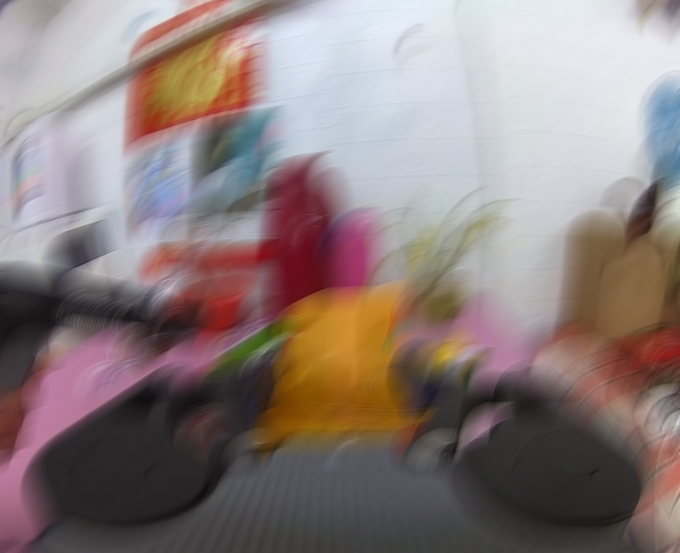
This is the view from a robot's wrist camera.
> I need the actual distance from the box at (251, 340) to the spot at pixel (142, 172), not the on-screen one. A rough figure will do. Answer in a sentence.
The distance of the box at (251, 340) from the spot at pixel (142, 172) is about 57 cm.
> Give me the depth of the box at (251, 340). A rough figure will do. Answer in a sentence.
The camera sees the box at (251, 340) at a depth of 39 cm.
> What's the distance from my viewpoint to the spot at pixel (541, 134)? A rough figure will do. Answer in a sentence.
The spot at pixel (541, 134) appears at a camera distance of 53 cm.
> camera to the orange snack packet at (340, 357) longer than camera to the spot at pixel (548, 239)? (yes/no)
No.
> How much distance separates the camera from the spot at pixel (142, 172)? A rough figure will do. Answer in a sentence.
The spot at pixel (142, 172) sits 64 cm from the camera.
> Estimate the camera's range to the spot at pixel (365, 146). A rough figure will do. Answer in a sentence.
The spot at pixel (365, 146) sits 59 cm from the camera.
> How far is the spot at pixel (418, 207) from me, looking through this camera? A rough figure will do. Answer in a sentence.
As far as I can tell, the spot at pixel (418, 207) is 61 cm from the camera.
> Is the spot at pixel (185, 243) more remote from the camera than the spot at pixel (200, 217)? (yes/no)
No.
